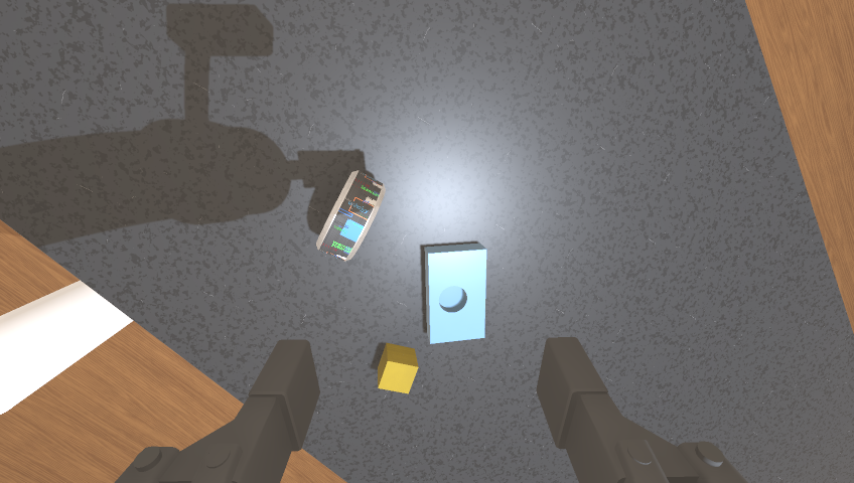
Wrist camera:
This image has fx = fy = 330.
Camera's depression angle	72 deg
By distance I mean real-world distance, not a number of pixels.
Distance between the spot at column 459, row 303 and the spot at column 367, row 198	0.184 m
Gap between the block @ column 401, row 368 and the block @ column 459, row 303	0.026 m
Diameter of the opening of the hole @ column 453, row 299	0.034 m
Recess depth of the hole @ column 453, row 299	0.013 m
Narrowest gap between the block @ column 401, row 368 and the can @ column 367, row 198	0.132 m
